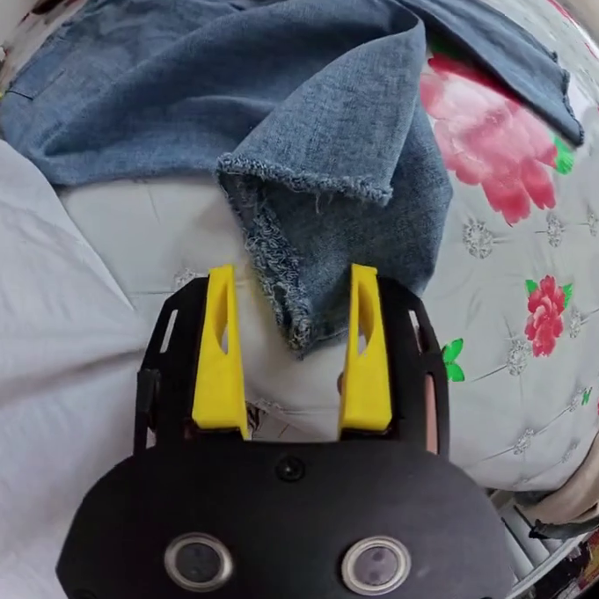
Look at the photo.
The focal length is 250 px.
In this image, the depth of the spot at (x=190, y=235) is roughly 240mm.
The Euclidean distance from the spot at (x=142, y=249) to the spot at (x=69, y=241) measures 124mm.
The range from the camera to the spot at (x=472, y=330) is 244mm.
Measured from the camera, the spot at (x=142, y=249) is 240mm away.
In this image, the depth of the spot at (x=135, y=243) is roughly 240mm.
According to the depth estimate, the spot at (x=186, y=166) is 229mm from the camera.
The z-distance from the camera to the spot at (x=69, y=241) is 231mm.
